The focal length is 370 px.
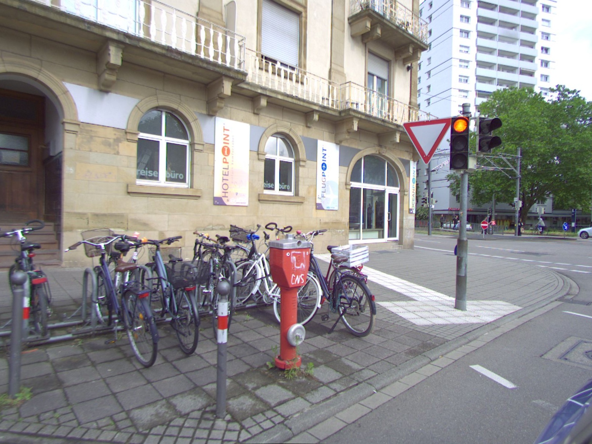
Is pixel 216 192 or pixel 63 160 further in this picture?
pixel 216 192

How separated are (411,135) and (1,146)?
30.8 ft

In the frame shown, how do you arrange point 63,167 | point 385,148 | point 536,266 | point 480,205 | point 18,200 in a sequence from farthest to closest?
point 480,205, point 385,148, point 536,266, point 18,200, point 63,167

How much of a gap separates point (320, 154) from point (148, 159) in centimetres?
538

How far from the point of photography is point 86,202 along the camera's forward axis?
24.4 ft

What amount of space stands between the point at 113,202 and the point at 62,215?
99 centimetres

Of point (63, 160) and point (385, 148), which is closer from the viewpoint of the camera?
point (63, 160)

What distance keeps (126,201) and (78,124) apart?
175 cm

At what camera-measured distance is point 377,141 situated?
14.3m

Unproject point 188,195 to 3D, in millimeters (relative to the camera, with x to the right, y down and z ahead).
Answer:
(-2652, -635, 8941)

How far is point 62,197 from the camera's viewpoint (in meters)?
7.19

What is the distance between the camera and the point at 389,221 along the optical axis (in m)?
16.4

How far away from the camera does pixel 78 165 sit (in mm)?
7322

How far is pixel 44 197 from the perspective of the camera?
9226 millimetres

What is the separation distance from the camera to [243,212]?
1012cm

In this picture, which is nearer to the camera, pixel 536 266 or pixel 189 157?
pixel 189 157

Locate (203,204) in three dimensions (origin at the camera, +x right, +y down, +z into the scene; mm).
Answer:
(-2367, -440, 9289)

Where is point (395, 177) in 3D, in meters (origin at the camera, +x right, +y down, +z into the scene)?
(4.28, -1.85, 16.00)

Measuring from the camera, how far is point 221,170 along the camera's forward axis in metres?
9.58

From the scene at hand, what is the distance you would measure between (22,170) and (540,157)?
184 feet

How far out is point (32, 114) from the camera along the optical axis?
29.7 ft

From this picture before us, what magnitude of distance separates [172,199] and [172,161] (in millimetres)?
2235

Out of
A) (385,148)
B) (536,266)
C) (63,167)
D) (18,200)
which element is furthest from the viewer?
(385,148)
